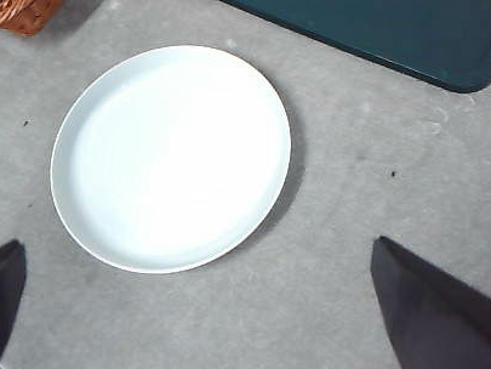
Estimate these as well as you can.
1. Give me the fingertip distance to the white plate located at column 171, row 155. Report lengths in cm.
~29.8 cm.
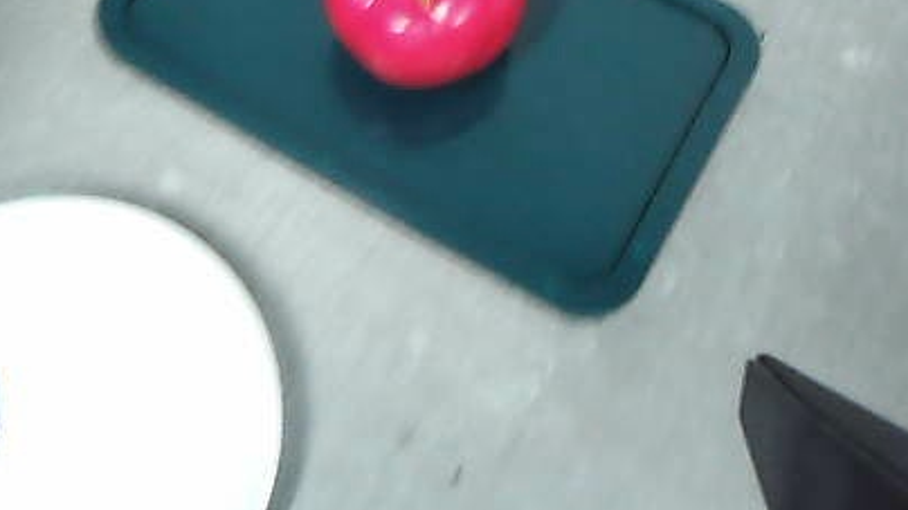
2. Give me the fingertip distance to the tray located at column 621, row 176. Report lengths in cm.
~32.4 cm.
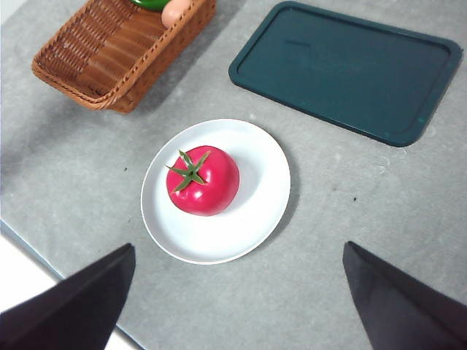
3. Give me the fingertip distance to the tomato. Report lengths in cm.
~22.7 cm.
